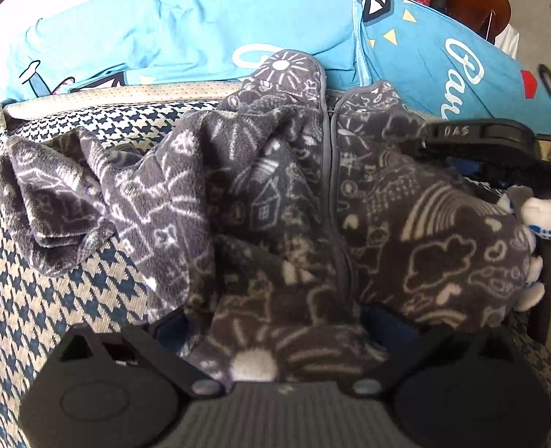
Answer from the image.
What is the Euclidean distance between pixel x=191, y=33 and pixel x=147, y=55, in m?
It's about 0.067m.
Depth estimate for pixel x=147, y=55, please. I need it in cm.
28.6cm.
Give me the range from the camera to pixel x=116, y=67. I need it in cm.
About 28.5cm.
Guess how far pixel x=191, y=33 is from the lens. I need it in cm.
27.6cm, roughly.
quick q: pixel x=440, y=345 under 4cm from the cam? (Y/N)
N
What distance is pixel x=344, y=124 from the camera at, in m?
The camera is 0.245m from pixel x=344, y=124.
